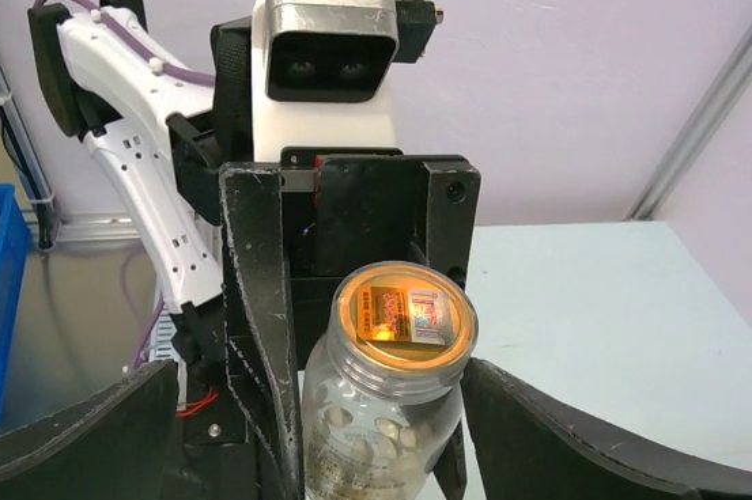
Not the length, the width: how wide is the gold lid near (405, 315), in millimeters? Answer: 39 millimetres or so.
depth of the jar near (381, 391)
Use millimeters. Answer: I'd say 145 millimetres.
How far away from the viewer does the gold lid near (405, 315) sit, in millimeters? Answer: Roughly 148 millimetres from the viewpoint.
